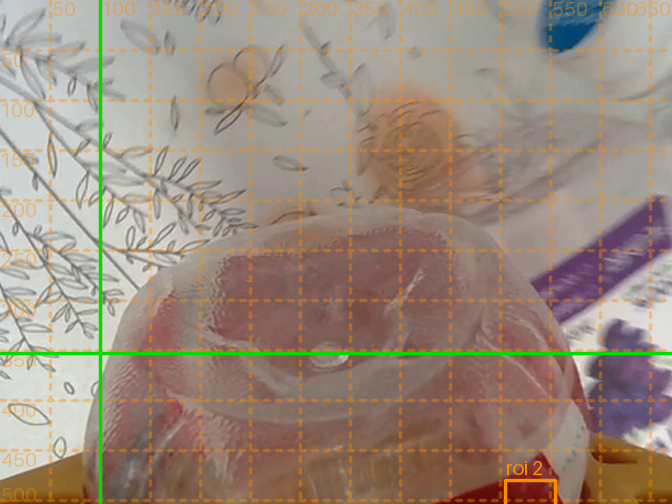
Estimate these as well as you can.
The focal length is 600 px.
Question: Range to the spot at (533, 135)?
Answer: 17.3 centimetres.

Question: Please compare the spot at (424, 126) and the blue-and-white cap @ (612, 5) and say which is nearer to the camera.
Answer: The blue-and-white cap @ (612, 5).

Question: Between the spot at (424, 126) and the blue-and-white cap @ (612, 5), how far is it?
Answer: 5.6 centimetres.

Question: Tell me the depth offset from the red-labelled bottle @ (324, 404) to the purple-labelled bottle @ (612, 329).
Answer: 8.6 centimetres.

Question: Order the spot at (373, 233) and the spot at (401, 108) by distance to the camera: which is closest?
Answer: The spot at (373, 233).

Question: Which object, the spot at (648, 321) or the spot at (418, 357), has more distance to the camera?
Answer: The spot at (648, 321).

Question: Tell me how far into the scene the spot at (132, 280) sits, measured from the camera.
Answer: 15.2 centimetres.

